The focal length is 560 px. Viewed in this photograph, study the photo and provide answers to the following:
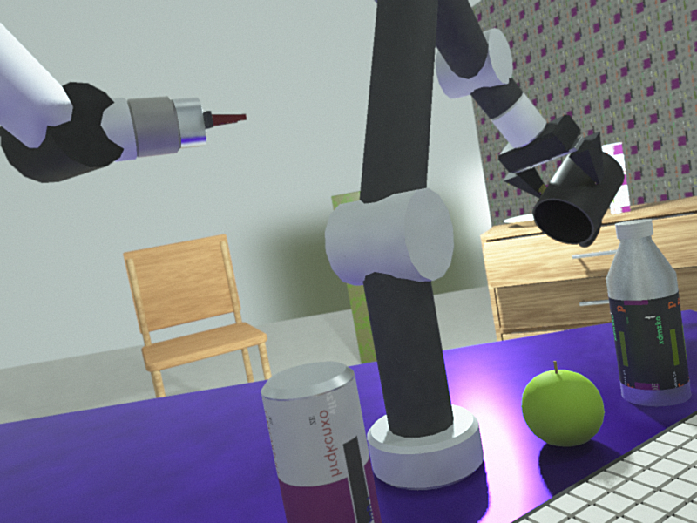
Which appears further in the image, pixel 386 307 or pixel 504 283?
pixel 504 283

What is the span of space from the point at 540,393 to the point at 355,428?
0.681 ft

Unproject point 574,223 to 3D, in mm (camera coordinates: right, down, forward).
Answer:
(334, -56, 833)

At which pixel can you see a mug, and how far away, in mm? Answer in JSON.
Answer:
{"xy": [582, 196], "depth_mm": 757}

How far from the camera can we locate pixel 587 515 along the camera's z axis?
0.335 meters

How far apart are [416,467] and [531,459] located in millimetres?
96

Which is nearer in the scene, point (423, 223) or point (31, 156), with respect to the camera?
point (423, 223)

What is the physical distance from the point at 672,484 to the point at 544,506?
0.262 ft

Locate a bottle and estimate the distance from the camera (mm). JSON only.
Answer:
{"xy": [646, 320], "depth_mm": 492}

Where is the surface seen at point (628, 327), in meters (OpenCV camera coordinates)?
(0.250, 0.059, 0.503)

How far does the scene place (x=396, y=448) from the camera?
433mm

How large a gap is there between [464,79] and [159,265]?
1.856m

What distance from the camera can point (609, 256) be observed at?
1444 mm

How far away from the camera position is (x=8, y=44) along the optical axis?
497 mm

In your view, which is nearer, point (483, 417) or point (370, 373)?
point (483, 417)

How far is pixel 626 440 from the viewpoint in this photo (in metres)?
0.450

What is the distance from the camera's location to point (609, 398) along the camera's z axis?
0.534 meters

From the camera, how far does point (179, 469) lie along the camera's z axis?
1.805ft

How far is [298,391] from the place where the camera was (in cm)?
29.3
